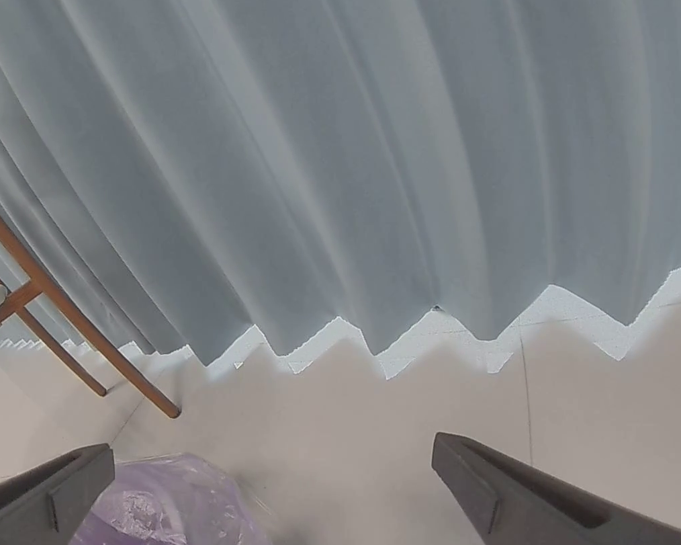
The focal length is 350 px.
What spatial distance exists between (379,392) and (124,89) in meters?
0.587

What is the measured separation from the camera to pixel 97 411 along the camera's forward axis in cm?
73.3

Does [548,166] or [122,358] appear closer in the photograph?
[548,166]

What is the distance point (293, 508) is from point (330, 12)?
2.080 ft

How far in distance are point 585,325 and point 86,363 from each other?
133.0 centimetres

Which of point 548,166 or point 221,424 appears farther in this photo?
point 221,424

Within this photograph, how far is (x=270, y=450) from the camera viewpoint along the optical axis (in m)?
0.506

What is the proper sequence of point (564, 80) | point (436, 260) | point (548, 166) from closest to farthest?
point (564, 80) < point (548, 166) < point (436, 260)

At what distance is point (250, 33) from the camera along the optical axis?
0.326 m

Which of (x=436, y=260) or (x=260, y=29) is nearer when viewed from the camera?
(x=260, y=29)

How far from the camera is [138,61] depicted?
0.387 metres

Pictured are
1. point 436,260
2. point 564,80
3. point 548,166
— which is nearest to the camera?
point 564,80

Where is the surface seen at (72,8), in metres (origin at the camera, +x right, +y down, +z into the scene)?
(-0.348, -0.373, 0.315)

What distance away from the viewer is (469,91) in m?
0.331

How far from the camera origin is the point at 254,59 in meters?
0.337

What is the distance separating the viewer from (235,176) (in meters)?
0.506

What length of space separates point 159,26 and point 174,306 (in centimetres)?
49.8

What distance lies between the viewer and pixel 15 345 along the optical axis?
1542 millimetres

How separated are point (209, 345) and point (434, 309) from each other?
464 mm

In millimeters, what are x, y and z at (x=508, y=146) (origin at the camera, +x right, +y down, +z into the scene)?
(198, -144, 383)

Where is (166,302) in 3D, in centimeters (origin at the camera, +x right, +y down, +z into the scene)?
(-33.9, 6.0, 62.5)

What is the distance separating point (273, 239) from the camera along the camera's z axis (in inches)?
22.26

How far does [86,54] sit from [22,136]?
0.724 feet
